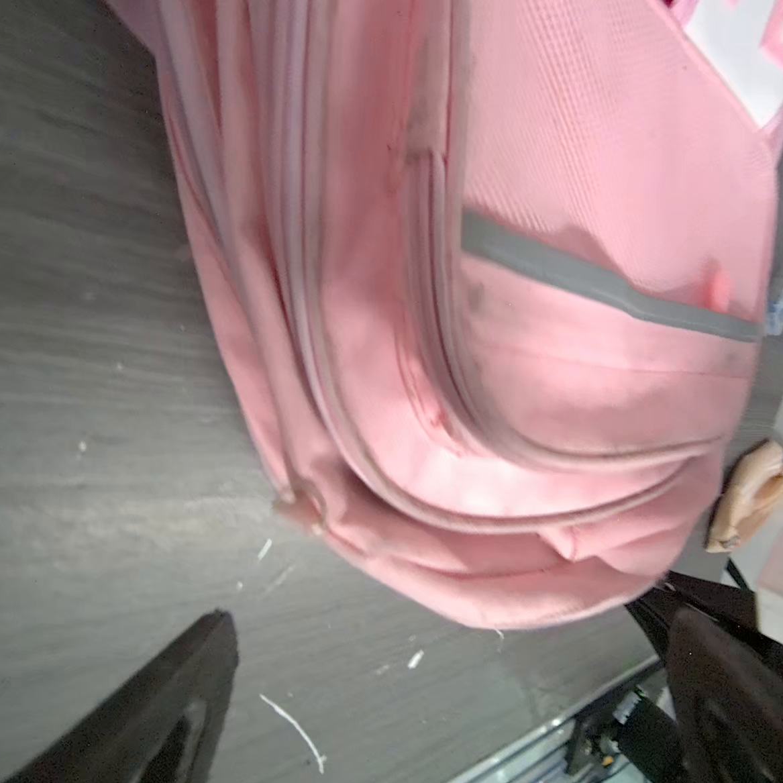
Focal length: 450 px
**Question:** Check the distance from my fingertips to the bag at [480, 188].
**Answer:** 4.3 in.

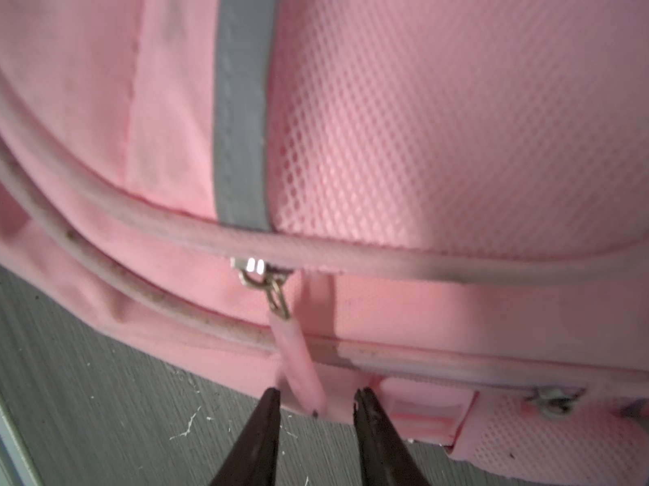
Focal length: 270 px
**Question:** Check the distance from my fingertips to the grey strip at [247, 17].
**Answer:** 3.9 in.

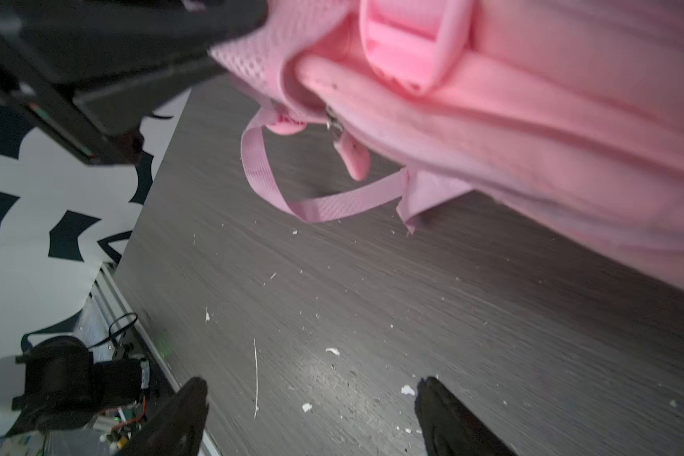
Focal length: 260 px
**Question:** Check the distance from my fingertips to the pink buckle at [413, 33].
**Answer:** 4.4 in.

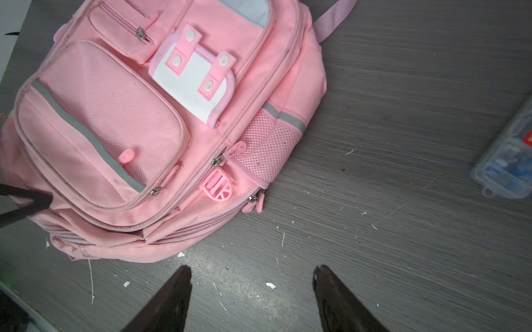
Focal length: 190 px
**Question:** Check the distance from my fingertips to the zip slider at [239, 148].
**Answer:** 6.0 in.

